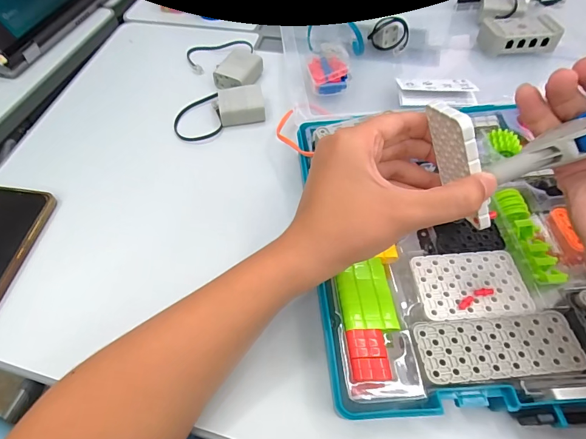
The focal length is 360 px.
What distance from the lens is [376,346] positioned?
0.828ft

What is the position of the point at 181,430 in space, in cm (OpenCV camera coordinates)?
(-7.2, 13.6, 22.6)

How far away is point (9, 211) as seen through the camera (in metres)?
0.325

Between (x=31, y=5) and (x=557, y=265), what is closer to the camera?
(x=557, y=265)

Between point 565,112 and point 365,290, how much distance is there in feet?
0.529

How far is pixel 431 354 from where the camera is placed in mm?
248

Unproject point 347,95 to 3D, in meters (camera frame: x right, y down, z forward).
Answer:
(0.060, -0.143, 0.426)

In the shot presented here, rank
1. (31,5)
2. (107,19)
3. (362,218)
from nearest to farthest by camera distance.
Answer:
(362,218)
(31,5)
(107,19)

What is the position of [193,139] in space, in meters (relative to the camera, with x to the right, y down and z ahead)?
(-0.115, -0.091, 0.402)

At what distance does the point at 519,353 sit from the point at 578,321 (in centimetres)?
5.0

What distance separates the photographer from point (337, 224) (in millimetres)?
217

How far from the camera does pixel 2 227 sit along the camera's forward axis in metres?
0.320

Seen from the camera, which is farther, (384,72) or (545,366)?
(384,72)

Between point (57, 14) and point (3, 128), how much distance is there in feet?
0.612

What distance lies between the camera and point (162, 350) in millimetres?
206

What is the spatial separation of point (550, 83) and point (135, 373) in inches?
11.06

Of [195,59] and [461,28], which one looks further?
[461,28]

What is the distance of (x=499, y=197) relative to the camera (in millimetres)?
322

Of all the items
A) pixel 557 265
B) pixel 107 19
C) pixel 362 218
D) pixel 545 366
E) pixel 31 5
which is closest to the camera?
pixel 362 218

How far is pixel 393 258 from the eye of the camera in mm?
289

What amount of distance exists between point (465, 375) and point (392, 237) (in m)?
0.107

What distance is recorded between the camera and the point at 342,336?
0.831 feet
